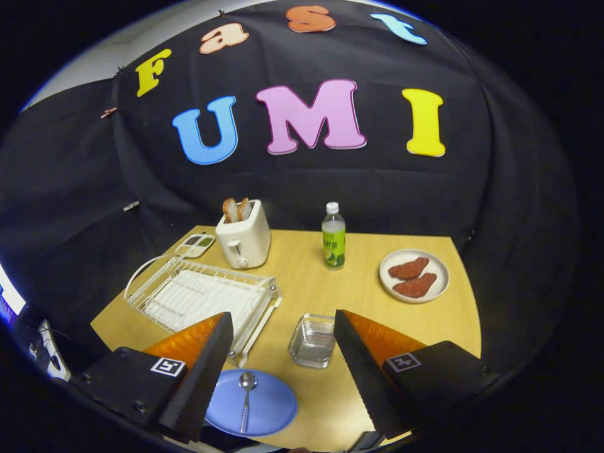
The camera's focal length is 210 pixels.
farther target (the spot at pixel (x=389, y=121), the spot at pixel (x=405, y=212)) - The spot at pixel (x=405, y=212)
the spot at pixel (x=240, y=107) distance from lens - 0.601 meters
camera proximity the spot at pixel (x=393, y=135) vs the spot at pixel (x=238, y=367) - The spot at pixel (x=238, y=367)
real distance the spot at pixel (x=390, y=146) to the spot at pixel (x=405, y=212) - 0.289 meters
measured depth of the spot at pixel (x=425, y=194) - 0.665 meters
